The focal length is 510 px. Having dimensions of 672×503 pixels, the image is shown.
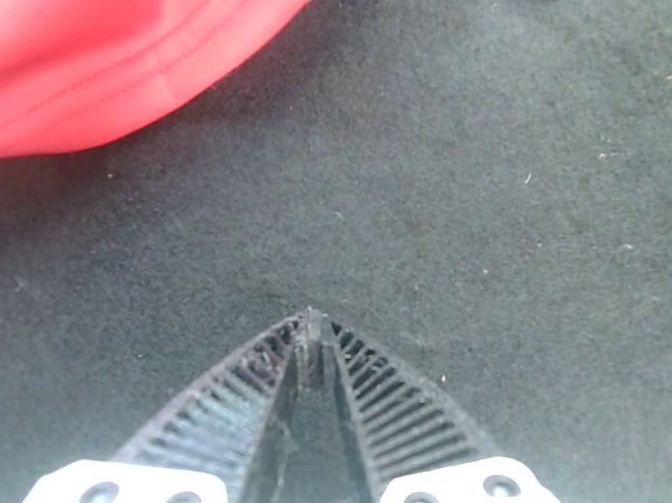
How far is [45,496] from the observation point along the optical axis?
7.3cm

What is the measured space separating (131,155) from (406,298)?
0.098 m

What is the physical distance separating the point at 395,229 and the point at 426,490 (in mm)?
81

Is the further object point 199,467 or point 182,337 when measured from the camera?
point 182,337

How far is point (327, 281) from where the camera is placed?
0.482 feet

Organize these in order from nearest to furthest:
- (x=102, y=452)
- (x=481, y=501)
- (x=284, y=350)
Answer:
(x=481, y=501), (x=284, y=350), (x=102, y=452)

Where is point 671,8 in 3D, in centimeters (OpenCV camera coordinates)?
(9.4, -6.8, 14.1)

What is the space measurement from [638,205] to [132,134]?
0.492 ft

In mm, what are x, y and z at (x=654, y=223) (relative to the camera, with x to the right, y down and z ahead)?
(84, -7, 135)

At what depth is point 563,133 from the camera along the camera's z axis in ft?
0.464

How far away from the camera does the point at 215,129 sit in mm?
159

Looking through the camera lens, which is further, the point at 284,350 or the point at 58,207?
the point at 58,207

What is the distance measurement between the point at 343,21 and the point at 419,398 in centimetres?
11.6

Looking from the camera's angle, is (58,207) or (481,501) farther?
(58,207)

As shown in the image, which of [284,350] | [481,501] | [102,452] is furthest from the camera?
[102,452]

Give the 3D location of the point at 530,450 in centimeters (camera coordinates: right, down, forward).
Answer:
(5.0, 5.2, 13.3)

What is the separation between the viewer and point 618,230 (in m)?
0.136

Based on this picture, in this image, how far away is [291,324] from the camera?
0.127 meters

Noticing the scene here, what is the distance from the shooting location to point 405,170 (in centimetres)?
14.7

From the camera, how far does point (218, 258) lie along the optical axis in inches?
6.04

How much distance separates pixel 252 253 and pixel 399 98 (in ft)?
0.208

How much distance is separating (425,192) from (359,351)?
5.5 cm

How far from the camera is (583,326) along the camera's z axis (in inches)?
5.29
